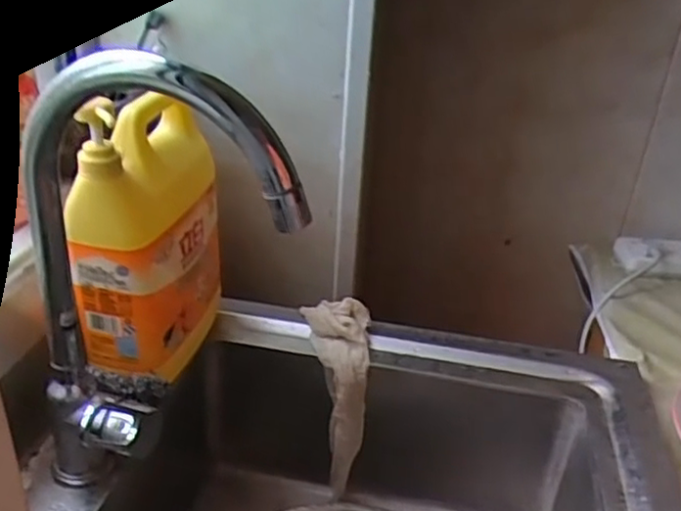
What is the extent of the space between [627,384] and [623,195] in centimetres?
62.7

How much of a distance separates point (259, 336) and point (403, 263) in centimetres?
53.3

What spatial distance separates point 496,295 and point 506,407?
0.562 metres

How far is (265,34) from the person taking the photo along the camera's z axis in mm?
855

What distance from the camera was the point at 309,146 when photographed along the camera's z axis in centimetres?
91.4

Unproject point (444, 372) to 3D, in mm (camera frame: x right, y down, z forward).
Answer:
(115, 129, 740)

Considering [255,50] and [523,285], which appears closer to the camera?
[255,50]

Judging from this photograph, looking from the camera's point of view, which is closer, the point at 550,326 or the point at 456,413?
the point at 456,413

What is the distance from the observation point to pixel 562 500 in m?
0.762

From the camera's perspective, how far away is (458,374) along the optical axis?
2.419 ft

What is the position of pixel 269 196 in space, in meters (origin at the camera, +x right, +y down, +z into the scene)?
(-0.042, -0.035, 0.400)

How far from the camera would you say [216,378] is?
79.7 cm

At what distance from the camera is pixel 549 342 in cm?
131.8

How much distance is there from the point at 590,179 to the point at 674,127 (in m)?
0.217

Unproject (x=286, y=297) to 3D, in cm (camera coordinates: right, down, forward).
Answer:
(-8.6, 6.6, 106.5)

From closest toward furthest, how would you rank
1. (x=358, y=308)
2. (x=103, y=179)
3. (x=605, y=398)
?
(x=103, y=179), (x=605, y=398), (x=358, y=308)

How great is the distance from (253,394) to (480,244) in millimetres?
573

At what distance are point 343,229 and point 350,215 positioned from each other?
2.5 centimetres

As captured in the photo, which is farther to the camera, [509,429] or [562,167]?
[562,167]

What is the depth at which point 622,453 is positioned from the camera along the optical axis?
63.1 centimetres

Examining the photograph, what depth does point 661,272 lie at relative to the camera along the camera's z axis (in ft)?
3.293

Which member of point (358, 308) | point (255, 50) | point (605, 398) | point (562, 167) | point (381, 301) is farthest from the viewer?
point (381, 301)

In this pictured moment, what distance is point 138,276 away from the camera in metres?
0.592
